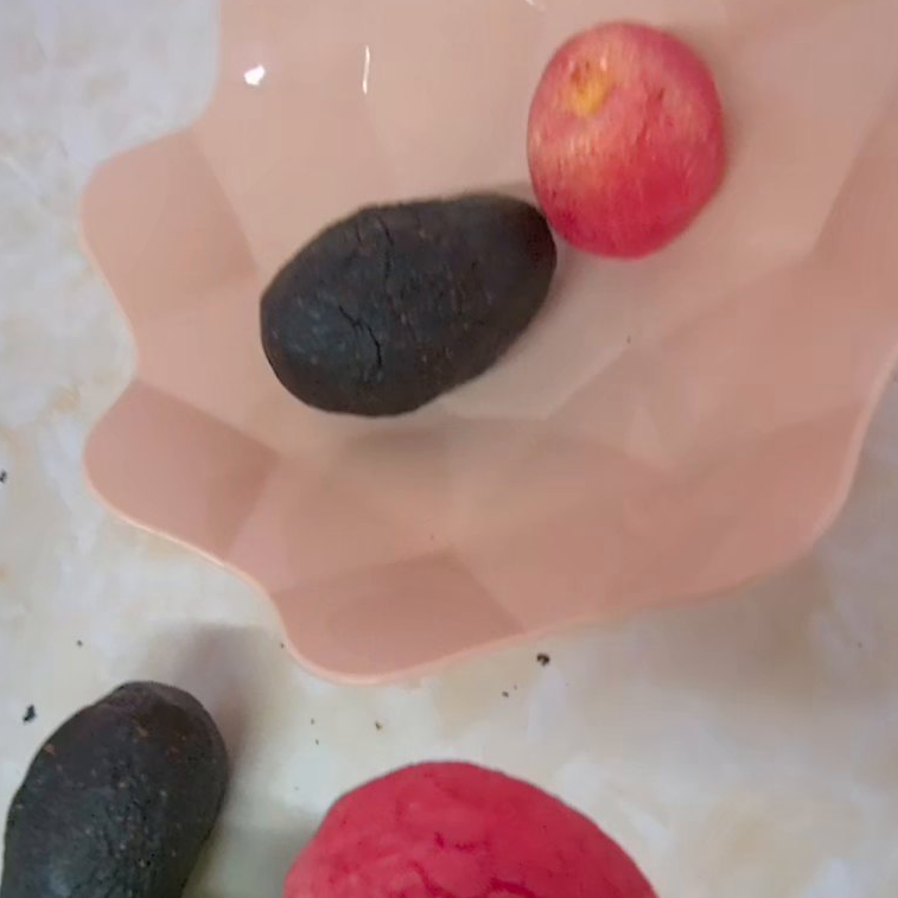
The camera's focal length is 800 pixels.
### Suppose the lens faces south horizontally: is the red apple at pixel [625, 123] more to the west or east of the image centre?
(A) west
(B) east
(A) west

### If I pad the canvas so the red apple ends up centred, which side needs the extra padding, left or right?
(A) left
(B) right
(B) right

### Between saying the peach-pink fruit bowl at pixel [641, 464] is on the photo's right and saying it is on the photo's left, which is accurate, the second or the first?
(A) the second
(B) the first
(B) the first

